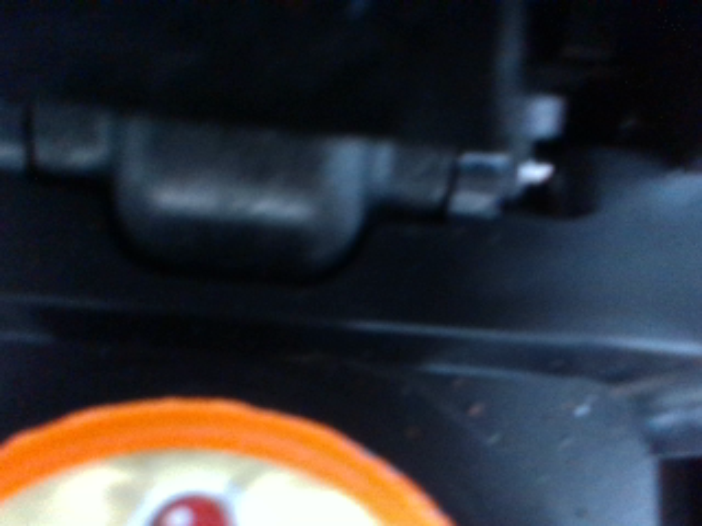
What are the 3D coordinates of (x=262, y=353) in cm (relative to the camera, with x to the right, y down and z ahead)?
(-1.0, 0.9, 6.5)

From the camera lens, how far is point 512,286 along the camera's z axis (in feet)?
0.202

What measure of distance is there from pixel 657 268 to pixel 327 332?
31 millimetres

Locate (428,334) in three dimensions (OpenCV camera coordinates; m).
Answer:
(0.006, 0.006, 0.060)

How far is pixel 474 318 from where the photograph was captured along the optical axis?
0.198 feet

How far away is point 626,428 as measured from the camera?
68 millimetres

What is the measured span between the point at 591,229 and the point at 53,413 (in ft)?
0.175

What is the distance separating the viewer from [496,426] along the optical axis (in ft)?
0.220

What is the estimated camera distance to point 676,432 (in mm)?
67

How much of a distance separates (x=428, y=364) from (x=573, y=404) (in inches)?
0.61

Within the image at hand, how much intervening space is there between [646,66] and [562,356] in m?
0.032

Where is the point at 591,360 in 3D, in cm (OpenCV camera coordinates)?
(2.2, 0.9, 6.4)

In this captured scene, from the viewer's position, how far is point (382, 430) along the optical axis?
6.5cm

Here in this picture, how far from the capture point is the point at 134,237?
0.191ft

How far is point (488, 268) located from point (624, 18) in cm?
3.1

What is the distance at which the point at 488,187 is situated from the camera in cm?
6.3

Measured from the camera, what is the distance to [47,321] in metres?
0.061
